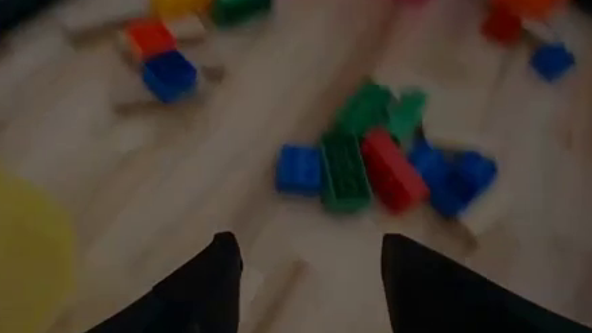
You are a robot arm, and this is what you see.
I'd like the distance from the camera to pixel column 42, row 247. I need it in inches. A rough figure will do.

11 in

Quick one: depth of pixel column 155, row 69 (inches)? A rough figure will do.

13 in

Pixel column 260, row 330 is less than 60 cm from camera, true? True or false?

True

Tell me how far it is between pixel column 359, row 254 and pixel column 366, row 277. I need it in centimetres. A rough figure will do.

2 cm

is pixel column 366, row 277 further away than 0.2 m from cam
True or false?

True

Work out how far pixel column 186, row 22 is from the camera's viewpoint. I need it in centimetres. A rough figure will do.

40 cm

